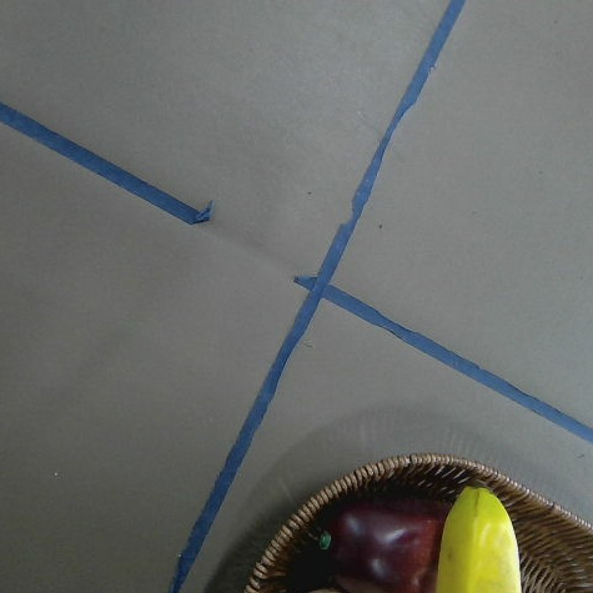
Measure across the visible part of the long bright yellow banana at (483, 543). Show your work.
Physical span ≈ 3.8 cm
Edge pixels: (442, 543), (516, 543)
Span in the image = 516 − 442 = 74 px
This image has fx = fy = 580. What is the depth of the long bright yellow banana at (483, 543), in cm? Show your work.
Depth = focal length × physical span ÷ span in the image = 580 × 3.8 ÷ 74 = 29.8 cm
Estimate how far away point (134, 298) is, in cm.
35.1
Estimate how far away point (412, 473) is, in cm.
35.3
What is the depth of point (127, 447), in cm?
34.9
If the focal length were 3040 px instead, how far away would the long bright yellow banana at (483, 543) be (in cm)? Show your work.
Depth = focal length × physical span ÷ span in the image = 3040 × 3.8 ÷ 74 = 156.1 cm
